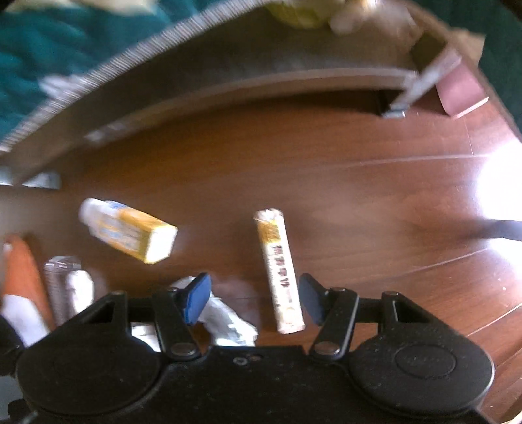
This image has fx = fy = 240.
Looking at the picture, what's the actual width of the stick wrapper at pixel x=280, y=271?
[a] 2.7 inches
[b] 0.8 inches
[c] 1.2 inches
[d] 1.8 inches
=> c
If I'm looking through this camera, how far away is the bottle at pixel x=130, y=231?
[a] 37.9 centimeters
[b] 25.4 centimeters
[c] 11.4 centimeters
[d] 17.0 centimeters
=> b
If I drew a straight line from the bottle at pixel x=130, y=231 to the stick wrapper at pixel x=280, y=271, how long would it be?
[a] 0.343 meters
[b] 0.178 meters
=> b
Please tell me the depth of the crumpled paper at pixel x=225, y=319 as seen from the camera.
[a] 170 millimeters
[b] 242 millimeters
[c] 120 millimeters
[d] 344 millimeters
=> b
